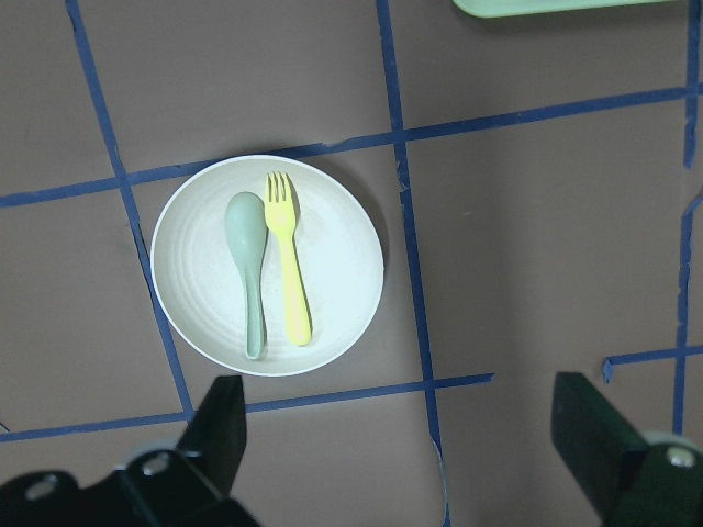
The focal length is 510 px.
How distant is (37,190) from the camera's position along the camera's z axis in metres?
0.445

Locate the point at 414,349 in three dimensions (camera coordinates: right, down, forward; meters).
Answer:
(0.051, 0.084, 0.490)

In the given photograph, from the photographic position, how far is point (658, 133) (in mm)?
426

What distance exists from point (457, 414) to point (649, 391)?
0.187m

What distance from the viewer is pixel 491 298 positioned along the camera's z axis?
1.548ft

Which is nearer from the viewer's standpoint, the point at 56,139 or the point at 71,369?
the point at 56,139

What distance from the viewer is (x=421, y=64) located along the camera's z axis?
0.411 metres

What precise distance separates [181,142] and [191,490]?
39.0 cm

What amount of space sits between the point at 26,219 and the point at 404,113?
343 mm

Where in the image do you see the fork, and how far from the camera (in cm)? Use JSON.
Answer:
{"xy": [288, 265], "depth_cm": 45.1}

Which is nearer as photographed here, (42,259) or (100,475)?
(42,259)

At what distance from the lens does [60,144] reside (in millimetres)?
433

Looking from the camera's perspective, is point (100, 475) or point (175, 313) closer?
point (175, 313)

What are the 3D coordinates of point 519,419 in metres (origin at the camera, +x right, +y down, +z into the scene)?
(0.157, 0.157, 0.510)

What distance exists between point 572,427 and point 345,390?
389mm

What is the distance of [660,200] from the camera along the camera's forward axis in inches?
17.44

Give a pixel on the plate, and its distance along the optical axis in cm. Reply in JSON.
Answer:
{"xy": [342, 276], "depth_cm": 46.7}

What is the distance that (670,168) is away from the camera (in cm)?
43.5

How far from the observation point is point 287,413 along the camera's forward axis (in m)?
0.513
